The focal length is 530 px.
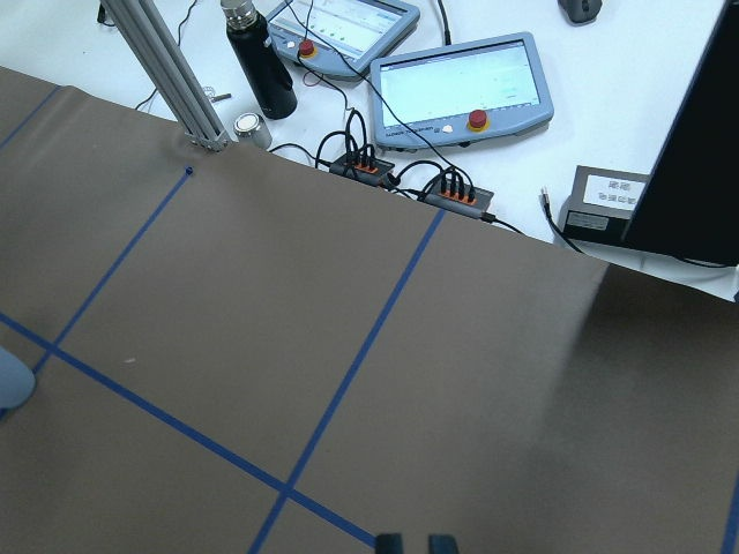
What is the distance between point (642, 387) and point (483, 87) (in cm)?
57.9

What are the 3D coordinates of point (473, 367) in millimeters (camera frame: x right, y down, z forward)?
(117, 105, 606)

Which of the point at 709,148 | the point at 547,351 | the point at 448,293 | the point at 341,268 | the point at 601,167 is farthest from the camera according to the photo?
the point at 601,167

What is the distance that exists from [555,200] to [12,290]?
821 millimetres

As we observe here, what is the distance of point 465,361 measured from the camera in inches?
24.03

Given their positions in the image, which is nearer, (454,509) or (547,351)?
(454,509)

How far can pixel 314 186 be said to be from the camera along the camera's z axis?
782mm

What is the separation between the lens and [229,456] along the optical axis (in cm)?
60.5

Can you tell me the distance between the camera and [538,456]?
1.797 ft

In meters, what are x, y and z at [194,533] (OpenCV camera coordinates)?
(-0.188, 0.276, 0.570)

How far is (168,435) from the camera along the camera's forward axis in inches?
24.77

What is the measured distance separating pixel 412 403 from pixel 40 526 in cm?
44.4

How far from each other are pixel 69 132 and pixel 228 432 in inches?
25.73

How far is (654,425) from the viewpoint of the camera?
0.543 meters

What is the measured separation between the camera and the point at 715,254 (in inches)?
23.72

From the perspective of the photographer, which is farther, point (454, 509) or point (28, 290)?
point (28, 290)

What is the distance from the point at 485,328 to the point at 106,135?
0.724 meters

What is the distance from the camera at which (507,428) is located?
0.567 m

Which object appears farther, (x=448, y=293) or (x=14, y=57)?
(x=14, y=57)

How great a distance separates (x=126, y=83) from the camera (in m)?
1.149

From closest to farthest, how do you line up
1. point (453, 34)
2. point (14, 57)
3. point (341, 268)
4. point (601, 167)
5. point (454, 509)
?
point (454, 509) → point (341, 268) → point (601, 167) → point (453, 34) → point (14, 57)

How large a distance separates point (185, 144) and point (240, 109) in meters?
0.215

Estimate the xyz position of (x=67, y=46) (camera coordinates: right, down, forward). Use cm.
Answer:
(-71.8, -54.2, 125.9)
